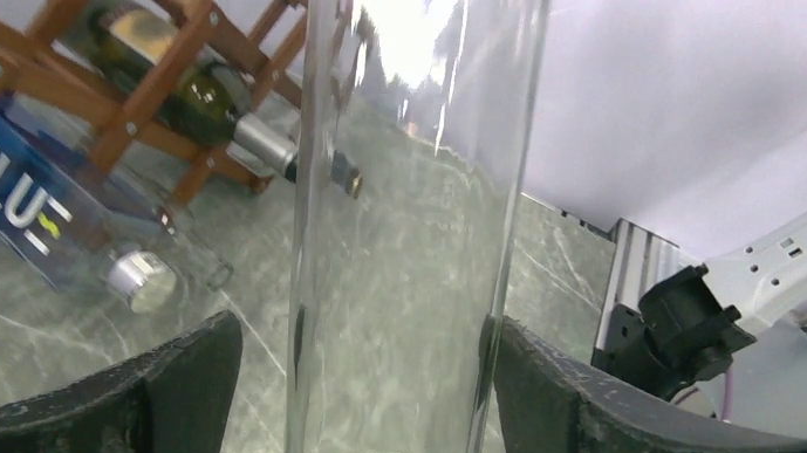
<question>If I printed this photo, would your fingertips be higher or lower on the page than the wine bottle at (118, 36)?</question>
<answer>Lower.</answer>
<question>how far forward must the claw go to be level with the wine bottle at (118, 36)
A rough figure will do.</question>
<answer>33 cm.</answer>
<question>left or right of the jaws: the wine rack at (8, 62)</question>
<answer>Left.</answer>
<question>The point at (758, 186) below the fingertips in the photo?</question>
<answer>No.</answer>
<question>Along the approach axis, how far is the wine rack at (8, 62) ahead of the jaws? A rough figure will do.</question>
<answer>19 cm.</answer>
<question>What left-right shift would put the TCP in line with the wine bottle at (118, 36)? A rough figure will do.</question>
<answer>Left 22 cm.</answer>
